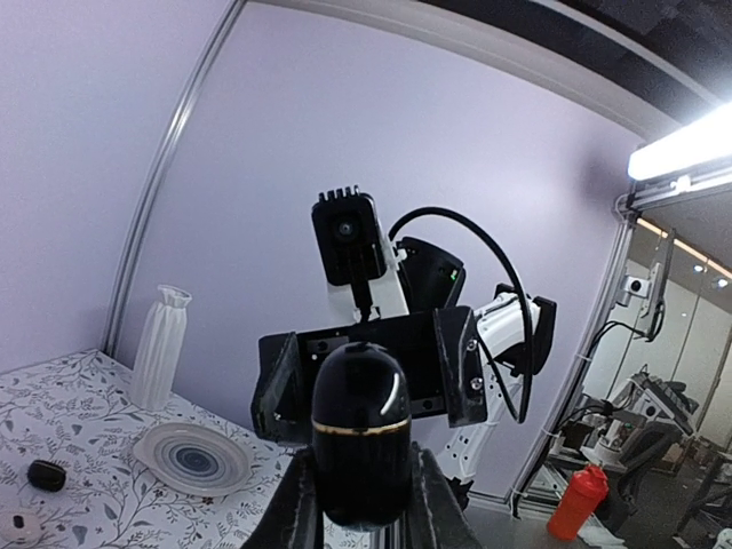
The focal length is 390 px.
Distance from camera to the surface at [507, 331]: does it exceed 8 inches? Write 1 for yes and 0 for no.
1
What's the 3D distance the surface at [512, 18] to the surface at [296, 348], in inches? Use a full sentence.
Measured point to point, the surface at [512, 18] and the surface at [296, 348] are 88.4 inches apart.
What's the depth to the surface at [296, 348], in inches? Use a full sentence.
The camera's distance to the surface at [296, 348] comes out to 8.9 inches.
